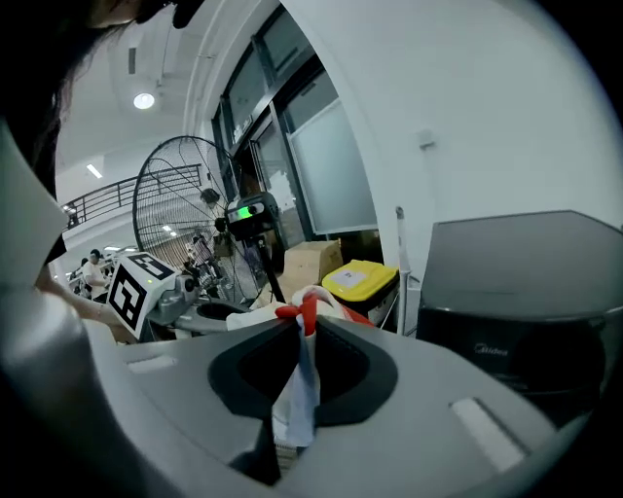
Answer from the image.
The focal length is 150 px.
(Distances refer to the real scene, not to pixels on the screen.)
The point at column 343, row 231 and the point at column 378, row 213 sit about 0.66 meters from each other.
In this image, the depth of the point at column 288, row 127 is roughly 1.55 meters.
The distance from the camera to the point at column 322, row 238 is 1.77 meters.
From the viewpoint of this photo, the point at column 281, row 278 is 1.37 meters away.
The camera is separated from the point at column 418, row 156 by 0.59 meters.
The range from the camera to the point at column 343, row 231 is 1.50 meters.
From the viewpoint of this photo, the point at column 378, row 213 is 0.85 meters away.
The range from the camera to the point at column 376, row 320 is 0.78 meters.
